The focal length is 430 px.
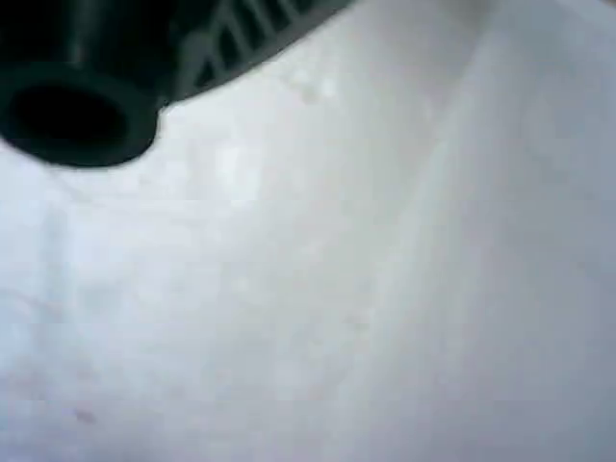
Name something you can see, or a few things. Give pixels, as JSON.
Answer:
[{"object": "hollow black sleeve", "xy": [77, 115]}]

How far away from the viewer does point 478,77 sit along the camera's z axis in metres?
0.178
